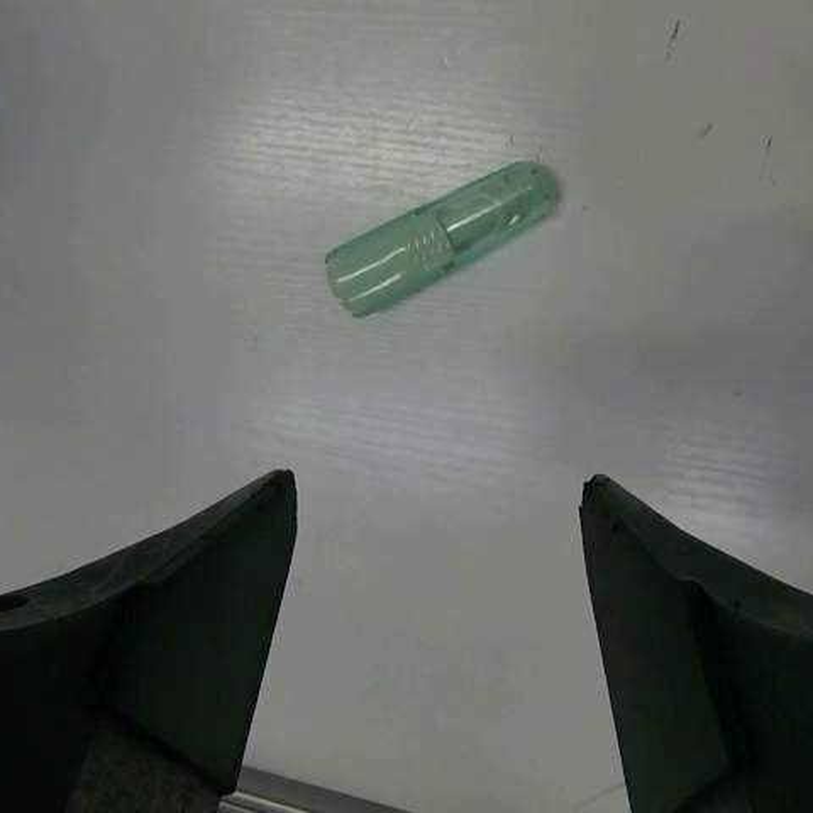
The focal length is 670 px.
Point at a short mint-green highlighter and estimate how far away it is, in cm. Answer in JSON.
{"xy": [415, 249], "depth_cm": 22.9}
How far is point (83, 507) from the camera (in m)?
0.331
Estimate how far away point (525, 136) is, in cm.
21.9
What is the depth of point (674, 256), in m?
0.220
